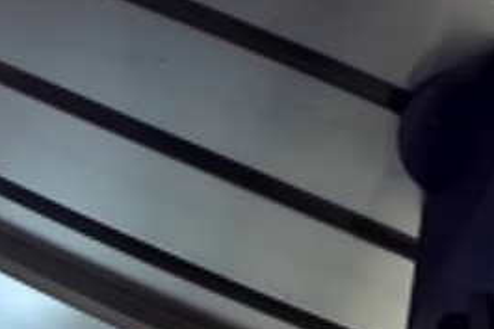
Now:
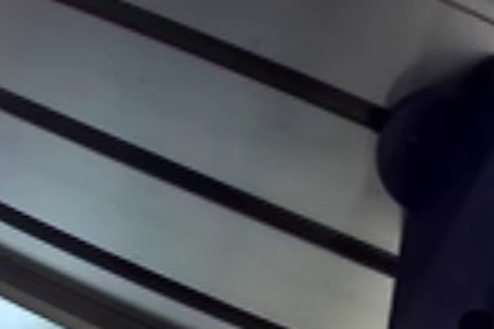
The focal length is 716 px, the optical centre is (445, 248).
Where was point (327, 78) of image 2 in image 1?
[347, 59]
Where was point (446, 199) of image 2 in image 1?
[469, 182]
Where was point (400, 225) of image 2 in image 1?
[420, 208]
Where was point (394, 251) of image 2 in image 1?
[413, 234]
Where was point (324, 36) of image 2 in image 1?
[344, 16]
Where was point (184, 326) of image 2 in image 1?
[199, 307]
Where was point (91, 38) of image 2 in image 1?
[108, 17]
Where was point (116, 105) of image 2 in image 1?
[132, 85]
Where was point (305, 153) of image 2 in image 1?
[324, 134]
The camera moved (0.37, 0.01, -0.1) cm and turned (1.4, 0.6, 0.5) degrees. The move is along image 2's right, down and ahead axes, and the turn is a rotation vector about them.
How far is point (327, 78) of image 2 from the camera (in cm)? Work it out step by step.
In image 1: (347, 59)
Lens distortion: too large to triangulate
Estimated depth ≈ 22.8 cm
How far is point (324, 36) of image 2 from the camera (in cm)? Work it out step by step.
In image 1: (344, 16)
Lens distortion: too large to triangulate
Estimated depth ≈ 22.1 cm
